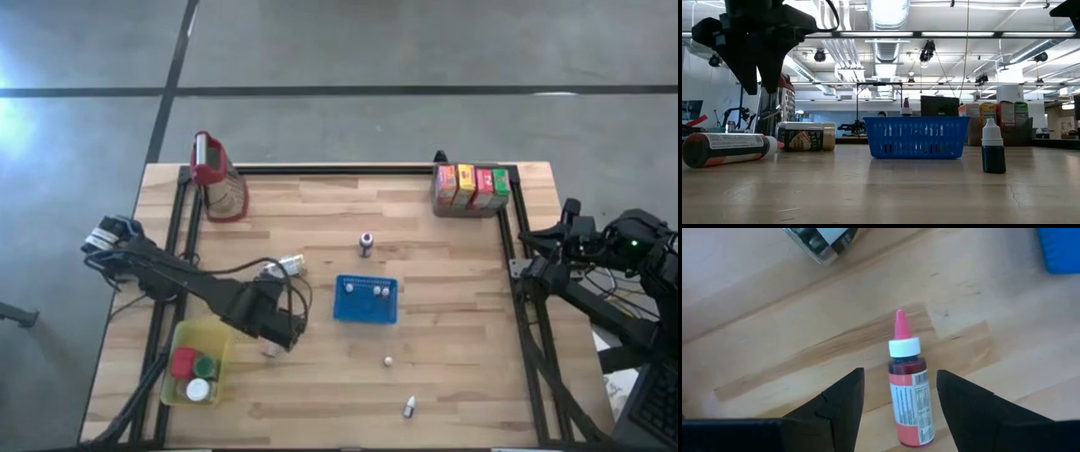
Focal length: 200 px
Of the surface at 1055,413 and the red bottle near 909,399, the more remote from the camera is the surface at 1055,413.
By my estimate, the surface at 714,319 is 20.2 cm from the camera.
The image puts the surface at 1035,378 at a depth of 20.0 cm.
